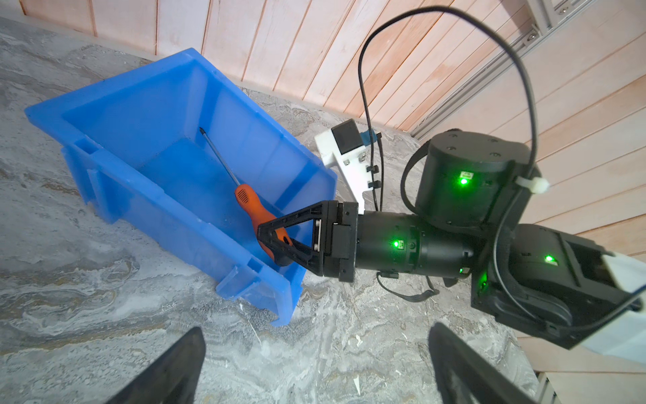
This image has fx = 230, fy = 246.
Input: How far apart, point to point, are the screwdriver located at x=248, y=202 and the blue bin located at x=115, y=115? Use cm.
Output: Approx. 13.3 cm
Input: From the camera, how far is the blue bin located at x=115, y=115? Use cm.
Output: Approx. 19.1 cm
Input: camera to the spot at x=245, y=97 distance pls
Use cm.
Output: Approx. 25.0 cm
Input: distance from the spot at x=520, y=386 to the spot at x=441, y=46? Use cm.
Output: Approx. 76.1 cm
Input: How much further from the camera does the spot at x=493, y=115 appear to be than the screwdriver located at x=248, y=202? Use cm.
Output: Approx. 40.5 cm
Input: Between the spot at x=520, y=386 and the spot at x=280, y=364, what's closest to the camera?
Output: The spot at x=280, y=364
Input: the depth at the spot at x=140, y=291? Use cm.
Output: Approx. 22.1 cm
